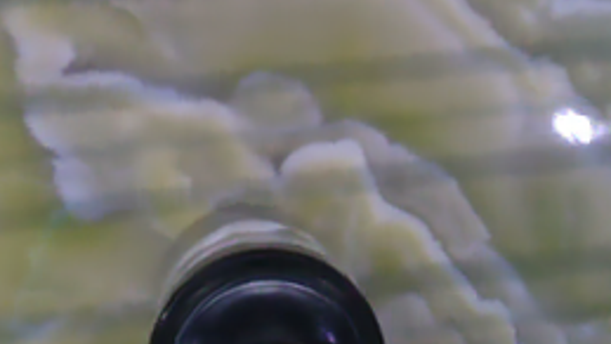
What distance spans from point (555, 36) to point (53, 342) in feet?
0.711

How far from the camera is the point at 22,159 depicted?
38.1 centimetres

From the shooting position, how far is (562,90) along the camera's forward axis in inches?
15.78

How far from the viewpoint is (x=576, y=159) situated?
1.325 ft

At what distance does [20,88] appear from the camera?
37.9cm

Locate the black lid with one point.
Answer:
(265, 312)

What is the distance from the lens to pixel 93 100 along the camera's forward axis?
0.382 metres

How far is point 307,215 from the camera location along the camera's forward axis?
1.295 feet

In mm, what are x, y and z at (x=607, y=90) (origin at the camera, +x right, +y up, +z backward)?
(114, 31, -403)

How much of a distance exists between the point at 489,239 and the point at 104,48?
159mm

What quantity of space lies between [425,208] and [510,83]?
0.057 meters

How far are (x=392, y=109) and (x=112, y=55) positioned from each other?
0.105 m

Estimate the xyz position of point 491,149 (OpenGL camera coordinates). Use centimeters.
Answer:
(7.0, 0.8, -40.0)

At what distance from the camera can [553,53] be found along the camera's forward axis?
0.399m

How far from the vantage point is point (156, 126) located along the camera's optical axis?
0.386 metres
